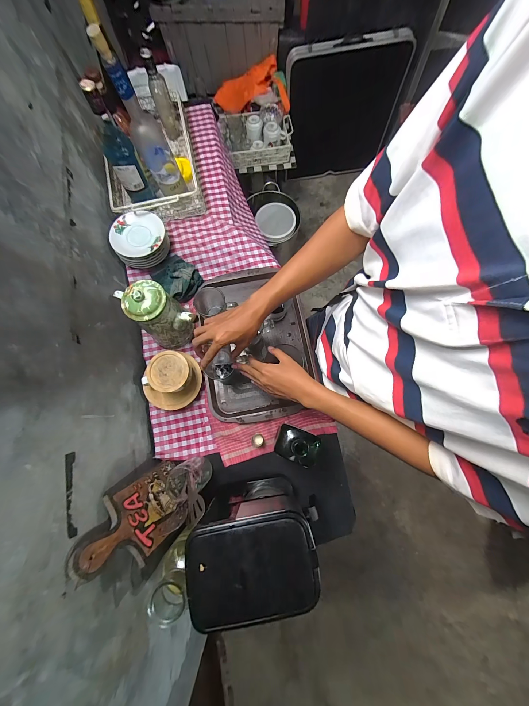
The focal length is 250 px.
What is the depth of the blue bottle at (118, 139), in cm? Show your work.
Edge pixels: (81, 78), (144, 200)
Physical size ≈ 36.0 cm
Size in the image = √((144 - 81)² + (200 - 78)²) = 137 px
Distance = focal length · physical size / size in the image = 250 · 36.0 / 137 = 65.7 cm
